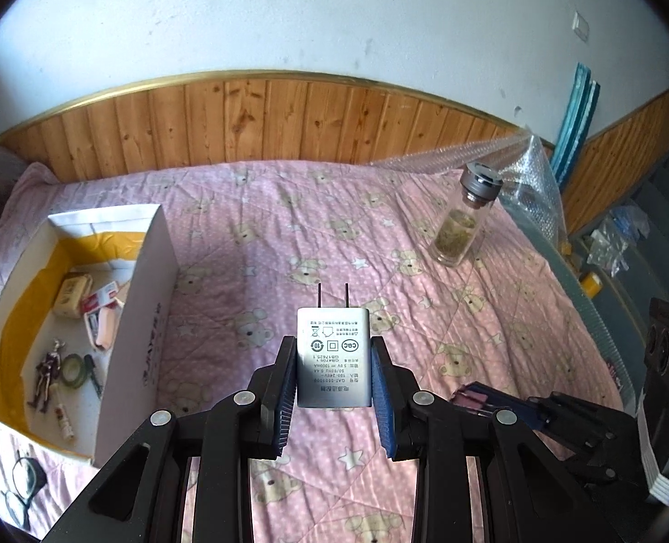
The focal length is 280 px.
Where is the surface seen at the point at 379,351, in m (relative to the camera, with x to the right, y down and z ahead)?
(0.018, 0.031, 0.106)

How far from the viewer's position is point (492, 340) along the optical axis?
1.257 ft

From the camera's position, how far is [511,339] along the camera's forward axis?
15.52 inches

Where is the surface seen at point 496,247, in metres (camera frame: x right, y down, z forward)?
(0.364, -0.053, 0.559)

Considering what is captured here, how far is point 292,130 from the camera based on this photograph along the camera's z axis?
59.2 centimetres

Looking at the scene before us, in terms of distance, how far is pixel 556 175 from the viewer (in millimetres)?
710

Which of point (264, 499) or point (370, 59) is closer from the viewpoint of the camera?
point (264, 499)

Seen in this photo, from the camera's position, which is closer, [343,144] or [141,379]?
[141,379]

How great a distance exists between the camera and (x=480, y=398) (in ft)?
0.476

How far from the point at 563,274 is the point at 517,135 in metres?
0.440

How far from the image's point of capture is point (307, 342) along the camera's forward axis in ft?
0.362

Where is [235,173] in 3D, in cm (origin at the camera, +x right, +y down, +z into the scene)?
(-22.0, -21.8, 57.4)

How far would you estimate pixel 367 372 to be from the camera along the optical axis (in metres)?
0.107

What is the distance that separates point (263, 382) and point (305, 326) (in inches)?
1.20

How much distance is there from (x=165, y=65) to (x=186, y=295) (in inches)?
19.66

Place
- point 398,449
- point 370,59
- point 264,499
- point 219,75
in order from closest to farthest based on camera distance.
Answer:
1. point 398,449
2. point 264,499
3. point 219,75
4. point 370,59

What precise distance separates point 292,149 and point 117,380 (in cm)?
60.3

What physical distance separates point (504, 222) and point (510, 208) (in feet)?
0.405

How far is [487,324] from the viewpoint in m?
0.405

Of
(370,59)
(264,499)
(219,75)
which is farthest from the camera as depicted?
(370,59)

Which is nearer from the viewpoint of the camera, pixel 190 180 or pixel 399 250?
pixel 399 250

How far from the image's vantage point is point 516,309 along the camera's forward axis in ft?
1.446

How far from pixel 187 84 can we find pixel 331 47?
1.043 ft
